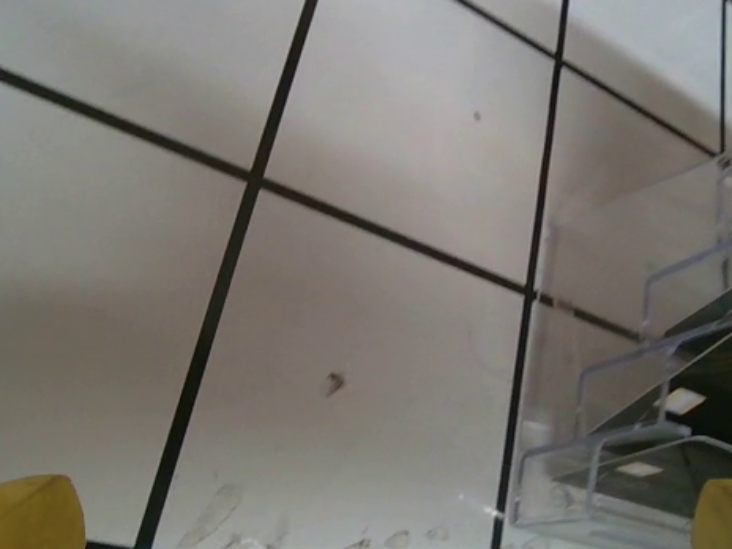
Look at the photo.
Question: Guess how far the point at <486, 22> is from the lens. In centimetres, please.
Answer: 23.3

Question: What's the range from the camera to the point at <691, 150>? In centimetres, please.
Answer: 27.4

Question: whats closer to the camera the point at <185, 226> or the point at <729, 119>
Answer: point at <185, 226>

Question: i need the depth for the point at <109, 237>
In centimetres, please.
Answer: 15.6

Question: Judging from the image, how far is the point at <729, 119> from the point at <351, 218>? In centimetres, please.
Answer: 21.5

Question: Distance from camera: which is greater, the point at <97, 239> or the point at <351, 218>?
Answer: point at <351, 218>

